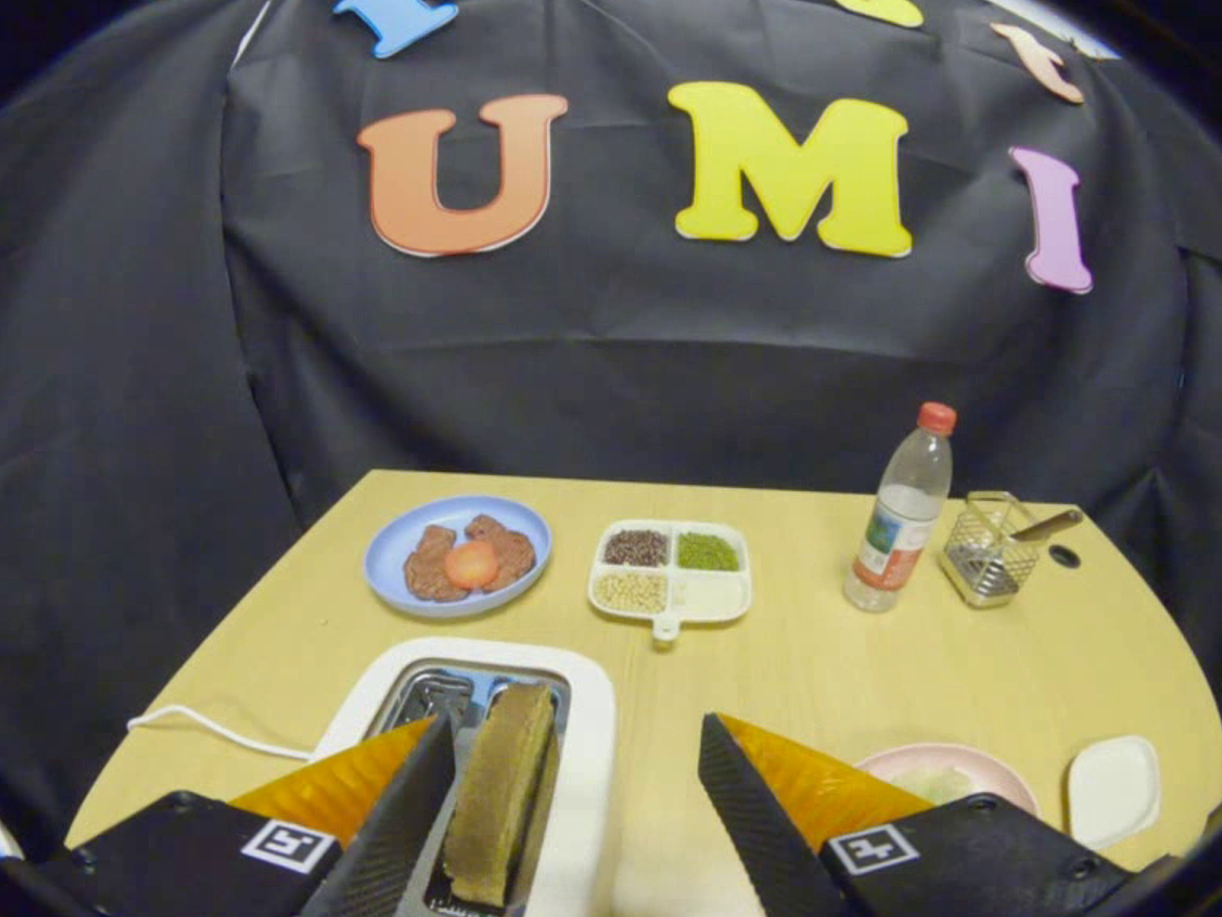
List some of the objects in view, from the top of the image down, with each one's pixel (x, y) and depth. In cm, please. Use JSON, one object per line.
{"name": "yellow letter", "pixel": [850, 152], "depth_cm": 51.2}
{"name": "orange letter", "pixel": [407, 212], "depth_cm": 60.9}
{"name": "clear plastic bottle", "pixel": [915, 484], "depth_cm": 38.2}
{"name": "brown cooked meat", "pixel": [515, 554], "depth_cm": 52.9}
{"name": "metal wire basket", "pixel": [979, 556], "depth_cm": 43.5}
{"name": "blue plate", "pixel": [384, 557], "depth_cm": 51.9}
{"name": "brown cooked meat", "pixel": [426, 578], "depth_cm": 48.8}
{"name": "white divided tray", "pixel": [690, 596], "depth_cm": 47.6}

